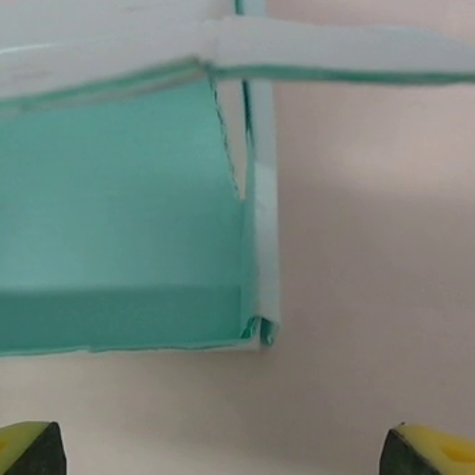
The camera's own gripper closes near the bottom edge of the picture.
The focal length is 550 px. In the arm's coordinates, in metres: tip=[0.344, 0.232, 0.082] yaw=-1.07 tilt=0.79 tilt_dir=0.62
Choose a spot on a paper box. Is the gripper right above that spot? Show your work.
Paper box: pixel (31, 175)
Going straight down, the gripper lands at: (246, 444)
Error right in the image ~ -0.075 m
Error up in the image ~ 0.088 m
Image right, in the arm's axes = (cos(yaw), sin(yaw)) = (cos(-1.07), sin(-1.07)) = (0.480, -0.877)
Image up, in the arm's axes = (-sin(yaw), cos(yaw)) = (0.877, 0.480)
Move = error right * image right + error up * image up = -0.075 * (0.480, -0.877) + 0.088 * (0.877, 0.480) = (0.041, 0.108) m
Target = tip + move = (0.344, 0.232) + (0.041, 0.108) = (0.385, 0.340) m
Length of the move = sqrt(0.041**2 + 0.108**2) = 0.116 m
Lined up (within 0.02 m)? 0.116 >= 0.02, so no
